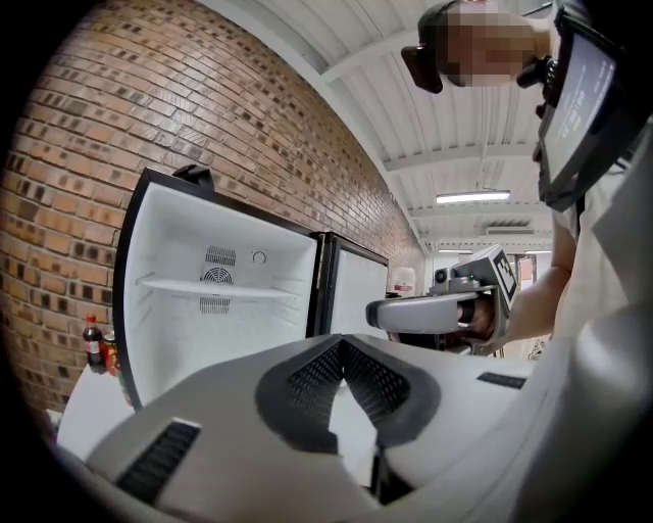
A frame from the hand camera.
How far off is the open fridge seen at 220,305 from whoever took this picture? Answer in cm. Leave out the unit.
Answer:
38.1
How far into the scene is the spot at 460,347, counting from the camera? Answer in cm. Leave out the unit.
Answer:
12.5
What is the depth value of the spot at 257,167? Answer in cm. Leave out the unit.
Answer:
59.1
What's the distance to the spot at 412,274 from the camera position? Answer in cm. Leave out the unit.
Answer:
156.7
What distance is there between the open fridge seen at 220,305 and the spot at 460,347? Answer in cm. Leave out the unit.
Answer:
54.0
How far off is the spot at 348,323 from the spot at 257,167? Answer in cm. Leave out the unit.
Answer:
73.6
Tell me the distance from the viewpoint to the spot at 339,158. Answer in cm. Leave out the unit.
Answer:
107.0
